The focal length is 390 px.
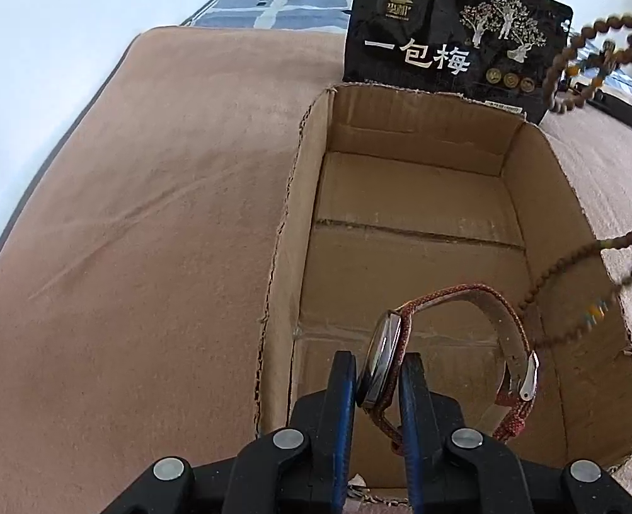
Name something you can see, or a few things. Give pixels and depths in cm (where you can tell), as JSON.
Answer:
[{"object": "open cardboard box", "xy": [304, 183]}, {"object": "pink blanket", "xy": [90, 277], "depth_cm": 23.4}, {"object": "black snack bag", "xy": [455, 38], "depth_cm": 34.0}, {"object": "watch", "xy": [387, 356], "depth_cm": 11.0}]

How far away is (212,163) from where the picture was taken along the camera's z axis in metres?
0.305

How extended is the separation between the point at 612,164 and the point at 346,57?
33.2cm

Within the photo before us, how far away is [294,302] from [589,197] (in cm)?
30.3

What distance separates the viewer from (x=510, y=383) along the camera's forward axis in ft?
0.364

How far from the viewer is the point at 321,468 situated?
0.235ft

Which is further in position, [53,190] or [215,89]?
[215,89]

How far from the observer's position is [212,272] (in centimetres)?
24.0

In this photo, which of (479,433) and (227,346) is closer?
(479,433)

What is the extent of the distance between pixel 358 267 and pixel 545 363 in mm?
132

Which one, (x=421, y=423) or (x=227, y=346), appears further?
(x=227, y=346)

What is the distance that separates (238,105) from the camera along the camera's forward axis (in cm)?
36.2

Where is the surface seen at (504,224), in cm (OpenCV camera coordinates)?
(14.1, -2.6, 27.0)

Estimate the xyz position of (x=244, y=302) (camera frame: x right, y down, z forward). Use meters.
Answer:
(-0.043, 0.026, 0.229)

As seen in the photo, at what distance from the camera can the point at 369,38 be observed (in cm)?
34.8

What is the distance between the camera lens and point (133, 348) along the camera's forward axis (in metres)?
0.207

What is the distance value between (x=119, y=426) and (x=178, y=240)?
12.7 cm

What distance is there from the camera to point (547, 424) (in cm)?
17.7
